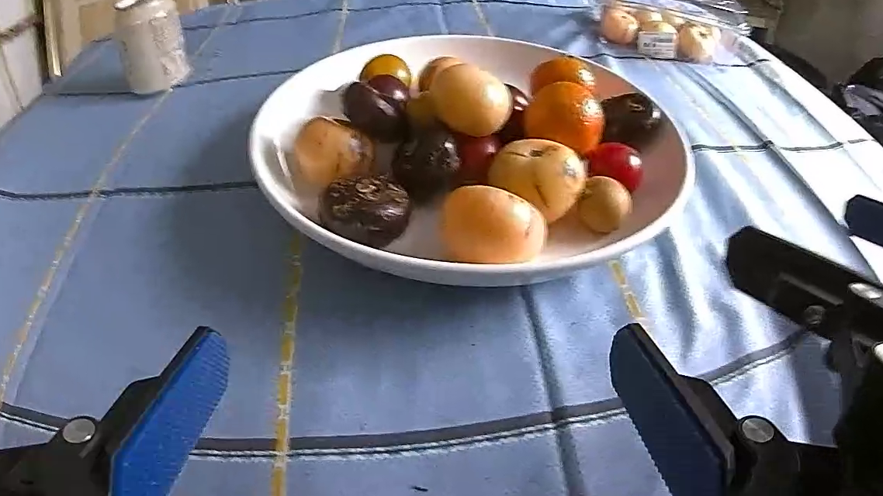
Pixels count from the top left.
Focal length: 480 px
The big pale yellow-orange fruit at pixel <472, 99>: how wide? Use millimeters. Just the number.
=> 44
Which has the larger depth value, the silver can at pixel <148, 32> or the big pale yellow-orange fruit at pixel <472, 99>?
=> silver can
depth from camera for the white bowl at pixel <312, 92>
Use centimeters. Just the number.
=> 31.6
